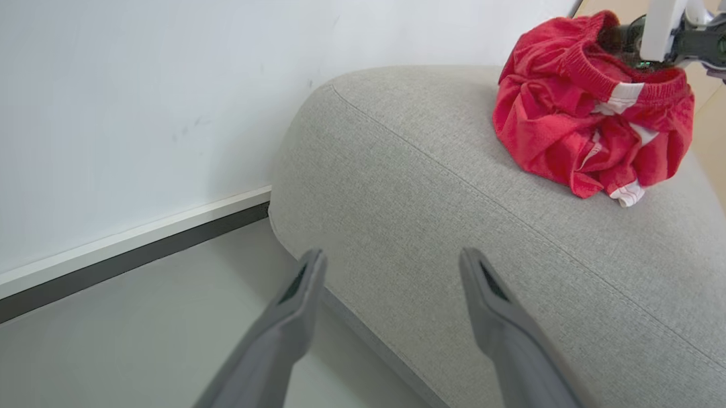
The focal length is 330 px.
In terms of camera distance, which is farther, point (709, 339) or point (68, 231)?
point (68, 231)

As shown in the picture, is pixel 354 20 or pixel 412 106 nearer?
pixel 412 106

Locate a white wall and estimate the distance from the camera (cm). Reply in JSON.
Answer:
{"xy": [122, 98], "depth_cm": 36.4}

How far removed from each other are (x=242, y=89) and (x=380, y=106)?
0.218 metres

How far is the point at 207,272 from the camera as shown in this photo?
52.4cm

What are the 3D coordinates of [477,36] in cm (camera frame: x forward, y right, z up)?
(84.7, 29.2, 42.7)

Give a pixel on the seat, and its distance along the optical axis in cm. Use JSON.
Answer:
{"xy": [424, 178], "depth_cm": 31.5}

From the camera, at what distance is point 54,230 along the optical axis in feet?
1.262

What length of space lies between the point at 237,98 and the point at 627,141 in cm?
45.9

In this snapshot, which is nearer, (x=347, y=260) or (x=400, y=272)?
(x=400, y=272)

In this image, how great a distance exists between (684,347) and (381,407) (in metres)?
0.351

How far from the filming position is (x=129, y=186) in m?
0.425

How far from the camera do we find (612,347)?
23.3 centimetres

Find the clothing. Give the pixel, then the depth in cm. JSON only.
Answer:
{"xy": [579, 130], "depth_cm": 28.8}

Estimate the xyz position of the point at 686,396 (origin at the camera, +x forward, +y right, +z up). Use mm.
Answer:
(213, 249, -147)

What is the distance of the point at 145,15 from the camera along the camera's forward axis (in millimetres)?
338

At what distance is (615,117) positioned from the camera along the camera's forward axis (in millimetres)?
286

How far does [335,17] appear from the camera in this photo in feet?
1.669

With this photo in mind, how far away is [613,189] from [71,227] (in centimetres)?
59.5

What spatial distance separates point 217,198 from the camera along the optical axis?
550 mm
